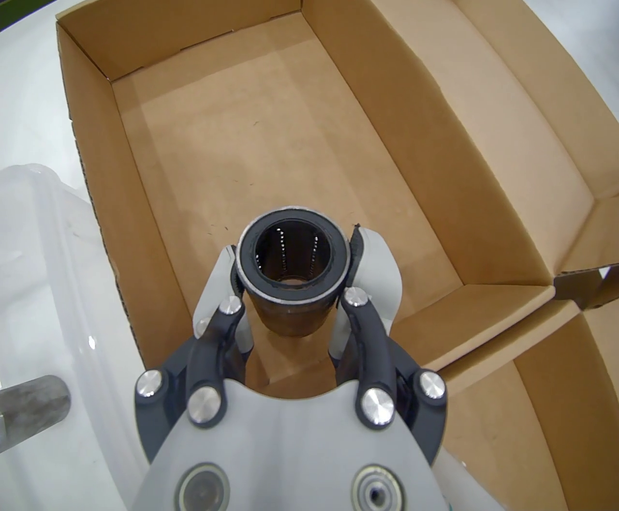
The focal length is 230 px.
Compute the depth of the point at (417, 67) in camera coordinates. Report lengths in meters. 0.138 m.
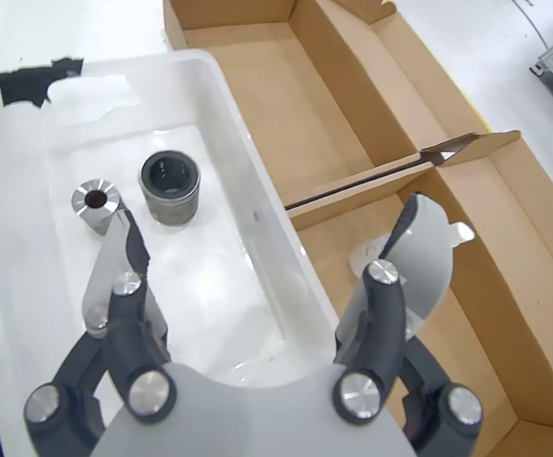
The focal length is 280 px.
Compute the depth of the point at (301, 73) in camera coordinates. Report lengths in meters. 0.405 m.
